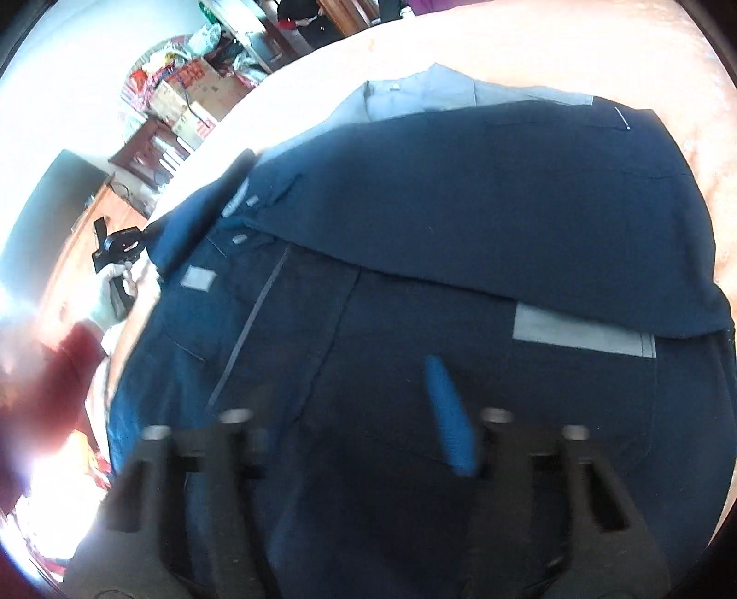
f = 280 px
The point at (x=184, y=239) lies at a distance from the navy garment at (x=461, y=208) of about 0.322 metres.
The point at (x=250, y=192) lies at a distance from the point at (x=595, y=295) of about 0.326 metres.
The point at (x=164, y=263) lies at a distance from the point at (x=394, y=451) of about 0.350 metres.
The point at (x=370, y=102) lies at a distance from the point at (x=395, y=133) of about 0.114 metres.
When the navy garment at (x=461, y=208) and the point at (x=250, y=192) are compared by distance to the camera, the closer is the navy garment at (x=461, y=208).
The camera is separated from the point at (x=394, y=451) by 0.115 metres.
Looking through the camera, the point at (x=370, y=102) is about 0.287 metres away.
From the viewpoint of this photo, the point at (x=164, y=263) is 0.302 metres away.
